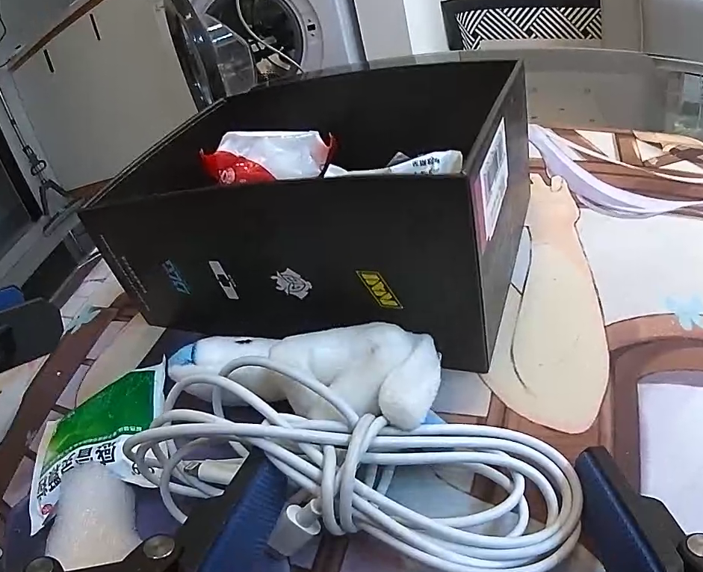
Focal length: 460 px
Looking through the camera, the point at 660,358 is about 12.9 cm away.
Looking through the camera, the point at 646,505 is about 6.9 cm away.
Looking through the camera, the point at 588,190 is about 21.3 cm away.
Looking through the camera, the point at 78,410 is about 18.1 cm away.
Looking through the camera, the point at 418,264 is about 12.6 cm away.
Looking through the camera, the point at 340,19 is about 102.1 cm away.
